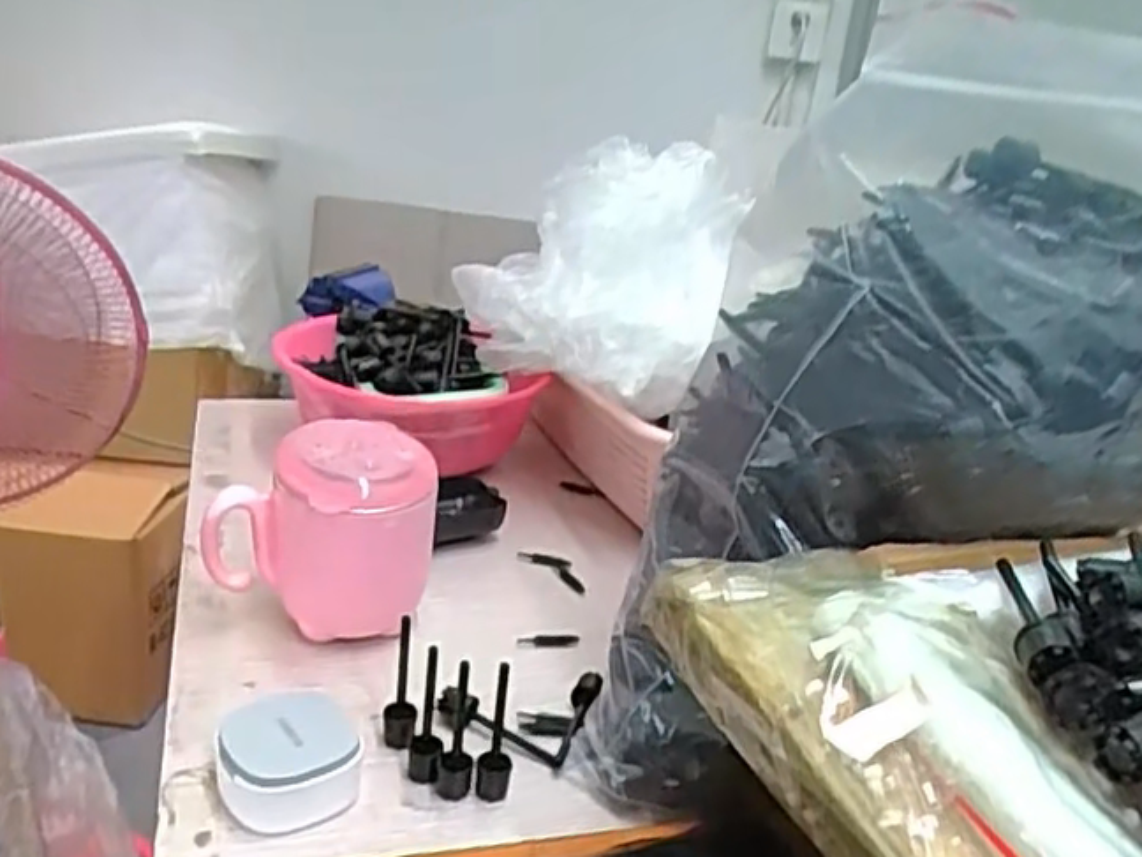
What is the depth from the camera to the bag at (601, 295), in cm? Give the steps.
Edges: (693, 142), (610, 397)
Physical size across the line of sight ≈ 16.9 cm
Size in pixels = √((693 - 610)² + (397 - 142)²) = 268 px
Focal length ≈ 1050 px
Distance = focal length · physical size / size in pixels = 1050 · 16.9 / 268 = 66.2 cm
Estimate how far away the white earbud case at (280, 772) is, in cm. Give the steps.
Edges: (215, 760), (361, 760)
Physical size across the line of sight ≈ 6.0 cm
Size in pixels = 361 - 215 = 146 px
Distance = focal length · physical size / size in pixels = 1050 · 6.0 / 146 = 43.2 cm
